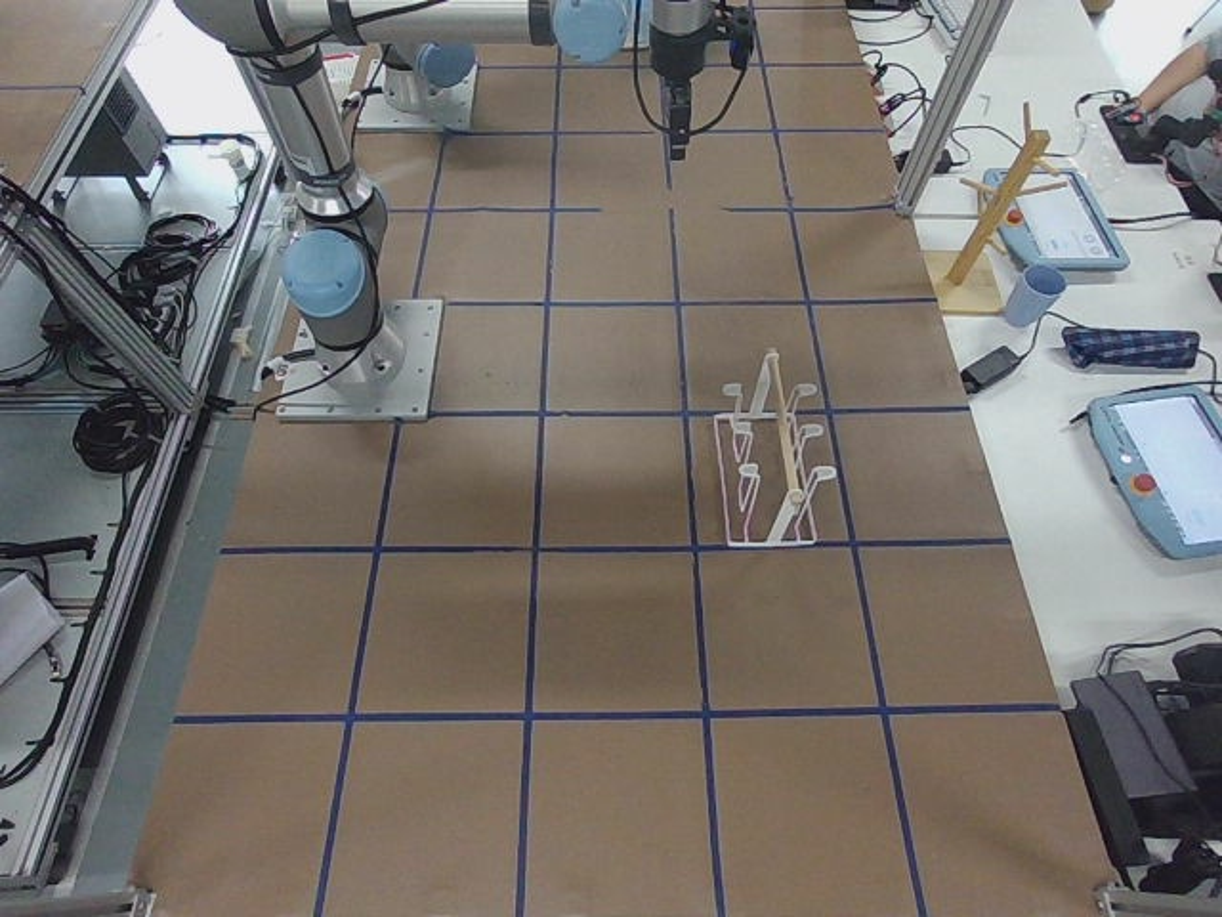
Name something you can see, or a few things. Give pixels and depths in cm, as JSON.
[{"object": "blue cup on desk", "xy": [1037, 287], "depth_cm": 130.4}, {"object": "black power adapter", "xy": [988, 369], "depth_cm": 128.4}, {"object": "black coiled cables", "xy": [115, 436], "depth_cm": 199.5}, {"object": "wooden mug tree stand", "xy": [972, 277], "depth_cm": 140.3}, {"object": "dark blue patterned pouch", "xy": [1100, 348], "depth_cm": 129.6}, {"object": "white wire cup rack", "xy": [768, 484], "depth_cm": 111.0}]
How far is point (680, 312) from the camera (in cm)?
129.1
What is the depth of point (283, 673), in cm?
97.6
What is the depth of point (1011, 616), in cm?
100.6
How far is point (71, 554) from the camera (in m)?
1.763
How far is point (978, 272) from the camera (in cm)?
140.9
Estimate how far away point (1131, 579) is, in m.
1.113
